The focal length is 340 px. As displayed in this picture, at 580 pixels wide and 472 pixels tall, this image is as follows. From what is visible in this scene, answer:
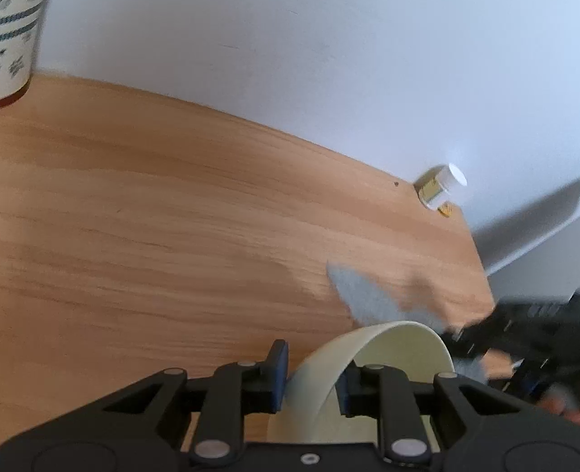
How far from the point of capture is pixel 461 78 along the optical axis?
13.38 inches

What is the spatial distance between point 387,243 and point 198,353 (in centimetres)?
25.8

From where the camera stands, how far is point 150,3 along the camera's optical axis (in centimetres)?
24.9

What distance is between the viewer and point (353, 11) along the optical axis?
279mm

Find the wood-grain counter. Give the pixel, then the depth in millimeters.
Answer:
[131,229], 244 millimeters

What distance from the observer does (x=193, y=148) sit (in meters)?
0.322

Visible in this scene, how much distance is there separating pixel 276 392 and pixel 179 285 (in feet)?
0.559

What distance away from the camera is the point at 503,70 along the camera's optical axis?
12.65 inches

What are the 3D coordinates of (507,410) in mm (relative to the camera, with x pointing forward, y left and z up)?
(63, -54, -43)

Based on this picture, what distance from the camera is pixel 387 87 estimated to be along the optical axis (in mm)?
357

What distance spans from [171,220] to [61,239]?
9.4 cm

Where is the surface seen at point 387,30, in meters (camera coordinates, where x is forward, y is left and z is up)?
(0.296, -0.097, 0.219)

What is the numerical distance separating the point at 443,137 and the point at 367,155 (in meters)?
0.112

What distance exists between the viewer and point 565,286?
42.5cm

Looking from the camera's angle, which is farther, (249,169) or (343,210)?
(343,210)

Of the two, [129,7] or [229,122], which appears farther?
[229,122]

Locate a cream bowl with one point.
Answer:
(384, 356)

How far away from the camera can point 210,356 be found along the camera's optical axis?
0.223 meters
